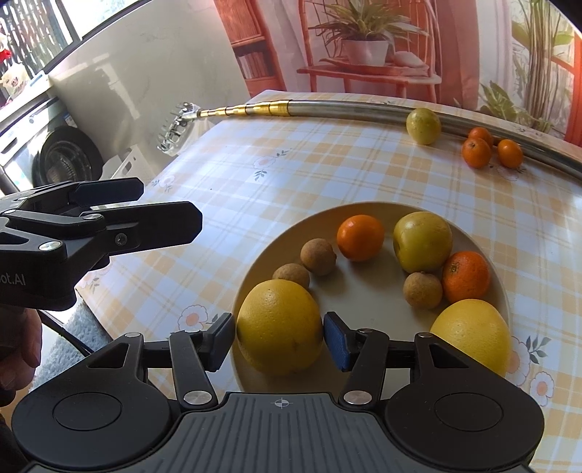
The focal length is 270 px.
- Need to know the nearer one: the surface at (78,273) or the surface at (359,227).
A: the surface at (359,227) B: the surface at (78,273)
- B
- Which is nearer in depth, the surface at (322,299) or the surface at (434,285)?
A: the surface at (434,285) B: the surface at (322,299)
- A
- Do you think the surface at (102,71) or the surface at (421,75) is closer to the camera?
A: the surface at (421,75) B: the surface at (102,71)
- A
